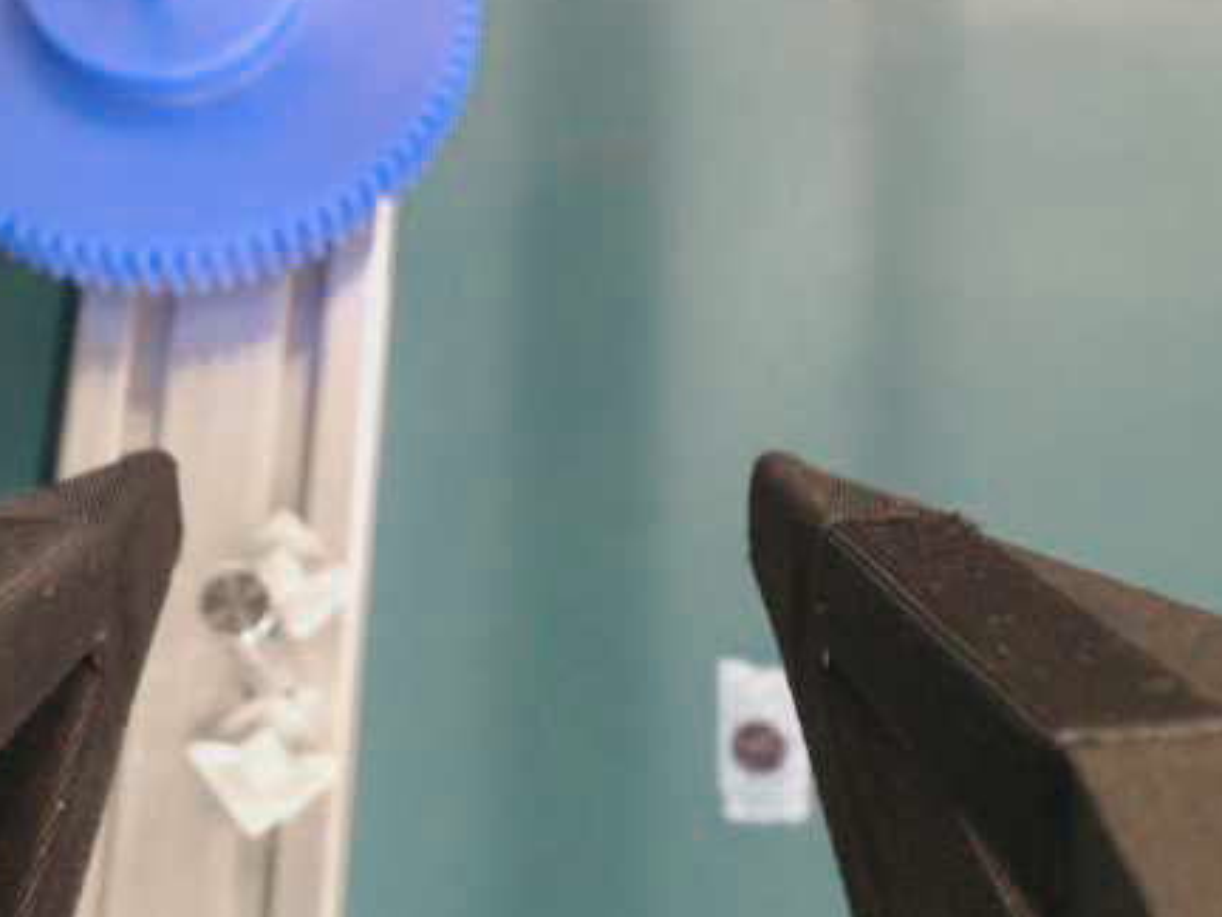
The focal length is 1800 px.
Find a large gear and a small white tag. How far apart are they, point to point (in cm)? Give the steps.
Large gear: pixel (182, 128), depth ≈ 33.4 cm
Small white tag: pixel (767, 788), depth ≈ 35.0 cm
Difference in the image plane ≈ 16.7 cm
Depth difference = 35.0 − 33.4 = 1.6 cm
Total distance = √(difference in the image plane² + depth difference²) = √(16.7² + 1.6²) = 16.8 cm
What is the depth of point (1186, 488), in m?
0.378
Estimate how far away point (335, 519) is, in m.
0.347
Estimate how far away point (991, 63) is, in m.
0.409
